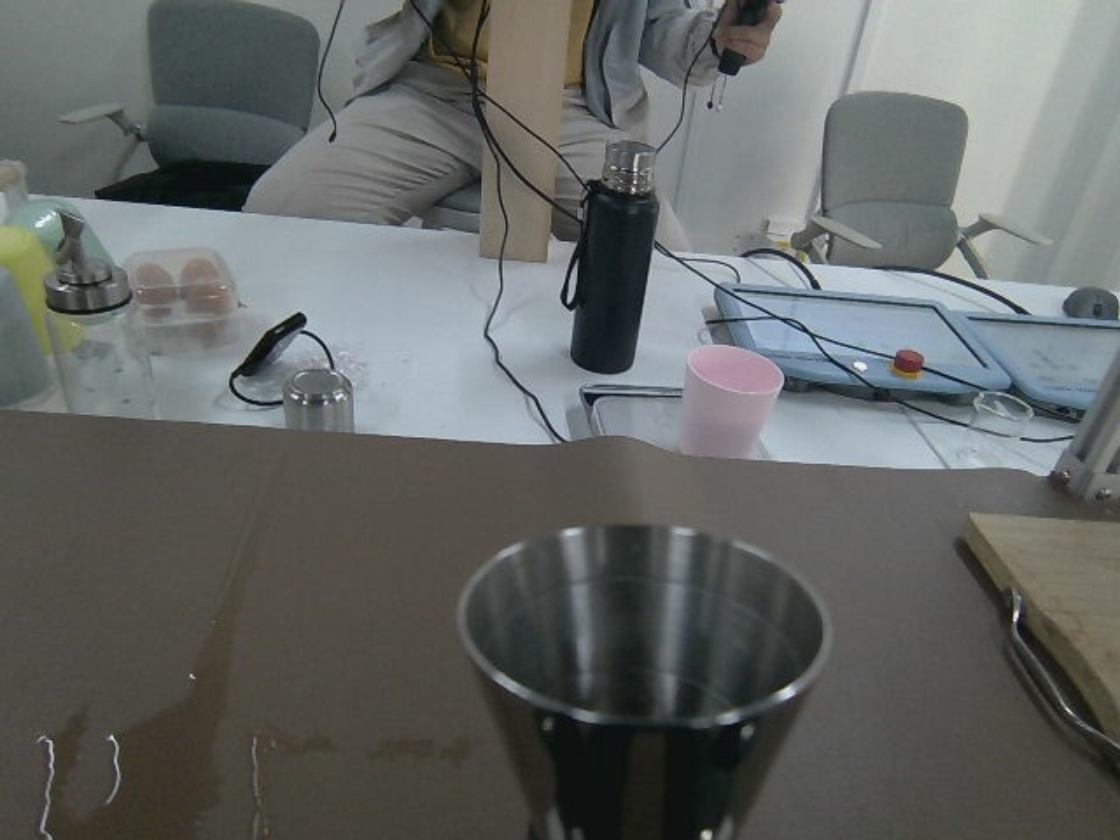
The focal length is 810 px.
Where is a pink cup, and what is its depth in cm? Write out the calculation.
Position in the image: (732, 384)
Opposite edges: (682, 397), (771, 405)
Span in the image = √((771 - 682)² + (405 - 397)²) = 89 px
Actual span ≈ 6.8 cm
Depth = focal length · actual span / span in the image = 810 · 6.8 / 89 = 61.9 cm
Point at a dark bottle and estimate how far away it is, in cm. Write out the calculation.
Position in the image: (620, 217)
Opposite edges: (593, 369), (632, 142)
Span in the image = √((632 - 593)² + (369 - 142)²) = 230 px
Actual span ≈ 23.1 cm
Depth = focal length · actual span / span in the image = 810 · 23.1 / 230 = 81.4 cm
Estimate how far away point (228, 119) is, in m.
2.055
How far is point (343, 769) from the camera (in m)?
0.334
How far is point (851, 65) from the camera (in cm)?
228.7
